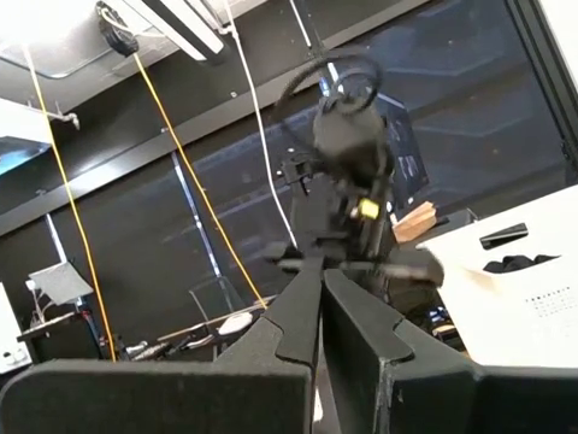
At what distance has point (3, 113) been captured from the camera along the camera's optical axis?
285.4 centimetres

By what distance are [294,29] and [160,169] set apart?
155.4cm

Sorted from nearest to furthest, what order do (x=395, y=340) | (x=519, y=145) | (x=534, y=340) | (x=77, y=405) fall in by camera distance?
(x=77, y=405), (x=395, y=340), (x=534, y=340), (x=519, y=145)

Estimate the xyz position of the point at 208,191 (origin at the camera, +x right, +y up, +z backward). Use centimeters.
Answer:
(-65.7, 21.1, -316.5)

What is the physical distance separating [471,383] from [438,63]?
3293 millimetres

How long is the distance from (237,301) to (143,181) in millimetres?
1278

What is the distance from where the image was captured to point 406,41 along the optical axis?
9.705 feet

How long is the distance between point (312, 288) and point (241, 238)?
10.054 ft

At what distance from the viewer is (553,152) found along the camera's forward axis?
2807 mm

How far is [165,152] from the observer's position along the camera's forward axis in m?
3.199

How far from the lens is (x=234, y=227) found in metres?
3.133

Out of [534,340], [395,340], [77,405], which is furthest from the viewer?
[534,340]

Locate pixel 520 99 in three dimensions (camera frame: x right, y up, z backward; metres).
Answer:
(1.662, 0.844, -2.851)

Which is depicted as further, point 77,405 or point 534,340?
point 534,340

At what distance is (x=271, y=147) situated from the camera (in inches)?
121.99

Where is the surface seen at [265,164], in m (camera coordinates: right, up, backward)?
(-0.191, 0.416, -3.104)

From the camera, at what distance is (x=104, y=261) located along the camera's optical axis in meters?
3.265

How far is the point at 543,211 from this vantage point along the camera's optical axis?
648mm

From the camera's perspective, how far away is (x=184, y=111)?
3.189 m

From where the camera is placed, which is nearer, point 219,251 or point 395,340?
point 395,340

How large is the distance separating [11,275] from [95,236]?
33.59 inches

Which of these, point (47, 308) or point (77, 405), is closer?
point (77, 405)

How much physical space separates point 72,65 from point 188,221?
150.4 centimetres
